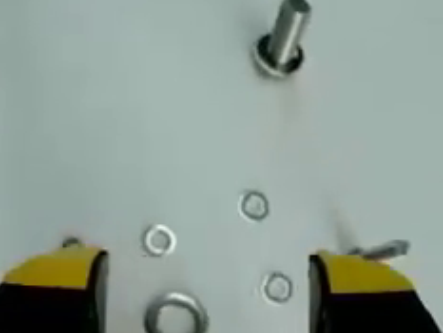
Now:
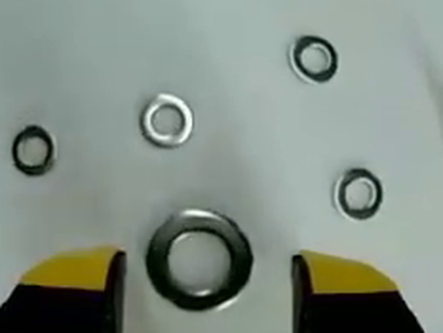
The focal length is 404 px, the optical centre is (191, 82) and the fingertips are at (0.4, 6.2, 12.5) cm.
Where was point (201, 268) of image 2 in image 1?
[177, 327]
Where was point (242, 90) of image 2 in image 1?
[206, 223]
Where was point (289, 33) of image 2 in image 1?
[239, 188]
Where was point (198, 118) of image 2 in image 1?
[178, 240]
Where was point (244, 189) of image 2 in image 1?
[205, 282]
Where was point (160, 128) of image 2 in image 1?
[155, 244]
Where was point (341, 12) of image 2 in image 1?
[276, 172]
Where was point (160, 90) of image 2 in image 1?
[155, 222]
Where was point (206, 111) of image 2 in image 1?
[182, 235]
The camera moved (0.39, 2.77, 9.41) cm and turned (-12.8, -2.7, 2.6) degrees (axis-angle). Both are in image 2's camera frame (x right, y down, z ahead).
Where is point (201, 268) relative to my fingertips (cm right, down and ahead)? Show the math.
Match in image 1: (177, 327)
Lens distortion: too large to triangulate
Estimated depth: about 12.7 cm
Right of the camera: about 0.3 cm
Down from the camera: about 6.3 cm
Offset = (right, down, depth) - fingertips = (0.3, 6.3, 12.7) - (0.4, 6.2, 12.5) = (-0.1, 0.1, 0.2) cm
Between the fingers? yes
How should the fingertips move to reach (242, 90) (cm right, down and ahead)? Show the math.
Match in image 1: (206, 223)
Lens distortion: too large to triangulate
Estimated depth: about 14.6 cm
Right of the camera = (x - centre x) * depth / focal length = (242 - 191) * 14.6 / 404 = 1.8 cm
Down from the camera = (y - centre y) * depth / focal length = (90 - 82) * 14.6 / 404 = 0.3 cm
Offset = (right, down, depth) - fingertips = (1.8, 0.3, 14.6) - (0.4, 6.2, 12.5) = (1.4, -5.9, 2.1) cm
Between the fingers? no
